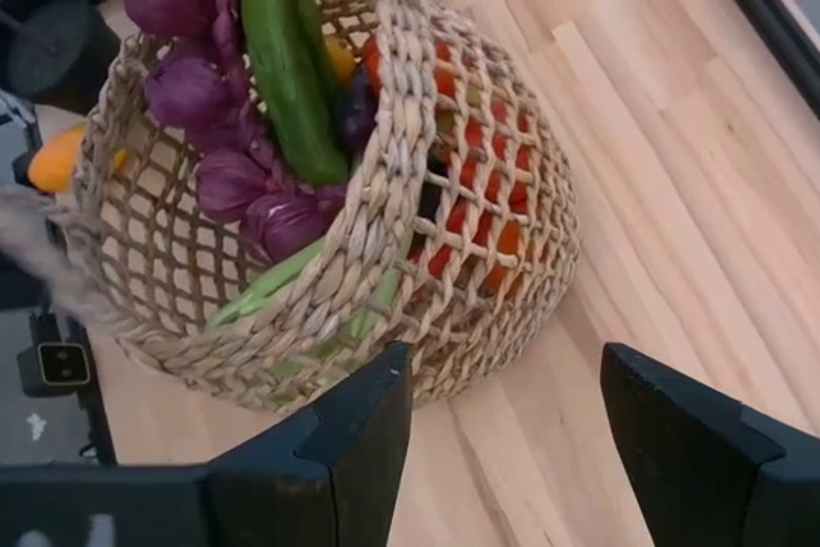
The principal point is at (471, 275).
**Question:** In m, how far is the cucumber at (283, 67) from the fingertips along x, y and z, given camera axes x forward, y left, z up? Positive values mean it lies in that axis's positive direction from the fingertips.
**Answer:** (0.204, 0.127, 0.151)

